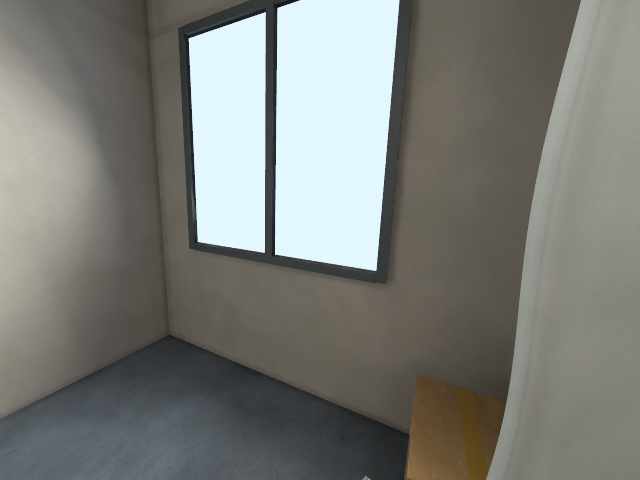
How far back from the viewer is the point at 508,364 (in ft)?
3.368

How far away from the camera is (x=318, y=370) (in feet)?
4.754

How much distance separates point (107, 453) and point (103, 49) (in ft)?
7.182

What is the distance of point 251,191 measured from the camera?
4.822 ft

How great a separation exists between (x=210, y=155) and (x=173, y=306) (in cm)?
126.6

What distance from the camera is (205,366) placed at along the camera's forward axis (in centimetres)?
169.1

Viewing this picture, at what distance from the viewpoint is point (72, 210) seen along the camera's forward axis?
1.412 meters

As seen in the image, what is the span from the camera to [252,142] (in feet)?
4.650

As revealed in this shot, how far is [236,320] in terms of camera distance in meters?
1.687

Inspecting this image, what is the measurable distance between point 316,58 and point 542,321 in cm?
136.1

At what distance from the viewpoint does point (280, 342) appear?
1.545 m

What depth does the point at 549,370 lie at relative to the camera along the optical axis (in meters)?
0.350

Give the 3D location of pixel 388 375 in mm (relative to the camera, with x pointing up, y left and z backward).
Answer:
(-711, -359, -1264)

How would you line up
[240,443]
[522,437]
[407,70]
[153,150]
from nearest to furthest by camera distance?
[522,437] → [407,70] → [240,443] → [153,150]

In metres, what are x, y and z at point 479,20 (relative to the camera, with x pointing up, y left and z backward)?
(0.831, -0.604, -0.912)

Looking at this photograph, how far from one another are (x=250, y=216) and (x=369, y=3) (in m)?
1.188

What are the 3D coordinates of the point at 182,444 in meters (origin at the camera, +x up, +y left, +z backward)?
(-0.986, 0.663, -1.161)

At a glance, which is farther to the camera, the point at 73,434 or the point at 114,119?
the point at 114,119

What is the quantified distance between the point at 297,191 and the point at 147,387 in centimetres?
151.7

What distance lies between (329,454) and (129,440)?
971mm

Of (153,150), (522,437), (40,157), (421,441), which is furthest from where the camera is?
(153,150)

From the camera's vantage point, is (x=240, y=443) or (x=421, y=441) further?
(x=240, y=443)

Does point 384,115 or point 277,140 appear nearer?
point 384,115
